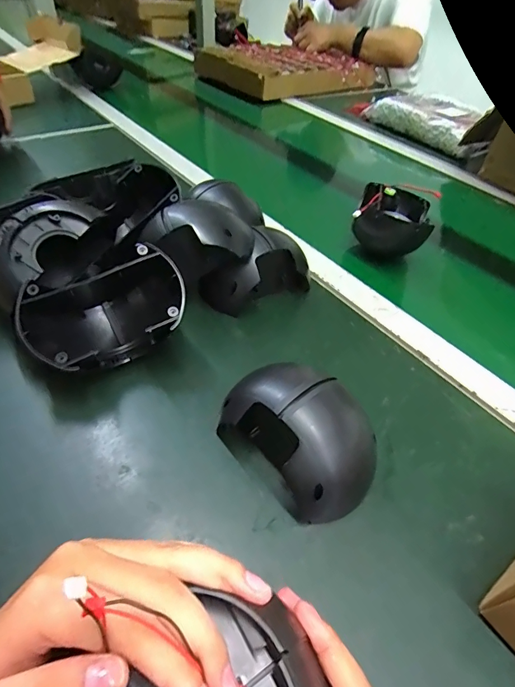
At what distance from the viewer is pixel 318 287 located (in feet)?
1.597

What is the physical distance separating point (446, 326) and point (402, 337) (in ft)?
1.936

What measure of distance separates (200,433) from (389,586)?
17.7cm

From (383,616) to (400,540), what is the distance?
2.01 inches

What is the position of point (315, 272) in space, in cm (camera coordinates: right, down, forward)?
(7.3, -8.9, 50.3)

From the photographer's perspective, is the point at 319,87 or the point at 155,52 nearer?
the point at 319,87

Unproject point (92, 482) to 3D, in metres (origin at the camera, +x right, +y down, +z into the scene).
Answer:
(-0.123, 0.103, 0.300)

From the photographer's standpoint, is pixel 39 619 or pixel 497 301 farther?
pixel 497 301

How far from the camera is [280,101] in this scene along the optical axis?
1.034m

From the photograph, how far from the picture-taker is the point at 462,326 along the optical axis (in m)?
0.915

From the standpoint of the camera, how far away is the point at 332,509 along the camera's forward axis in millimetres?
295

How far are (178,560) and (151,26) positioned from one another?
1.840m

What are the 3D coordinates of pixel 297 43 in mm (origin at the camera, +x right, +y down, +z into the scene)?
(122, -914, 1225)

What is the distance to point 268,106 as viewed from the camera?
3.370 ft

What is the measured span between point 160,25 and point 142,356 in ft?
5.556

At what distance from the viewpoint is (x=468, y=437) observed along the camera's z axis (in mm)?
348

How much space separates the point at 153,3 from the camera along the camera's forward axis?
1.426 meters

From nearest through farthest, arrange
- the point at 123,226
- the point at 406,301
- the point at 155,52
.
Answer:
the point at 123,226 → the point at 406,301 → the point at 155,52

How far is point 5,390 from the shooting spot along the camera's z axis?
1.185ft

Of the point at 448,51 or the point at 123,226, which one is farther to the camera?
the point at 448,51

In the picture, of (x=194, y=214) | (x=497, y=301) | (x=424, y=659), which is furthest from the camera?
(x=497, y=301)

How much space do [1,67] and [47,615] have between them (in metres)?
0.955

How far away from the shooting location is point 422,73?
133.4 centimetres
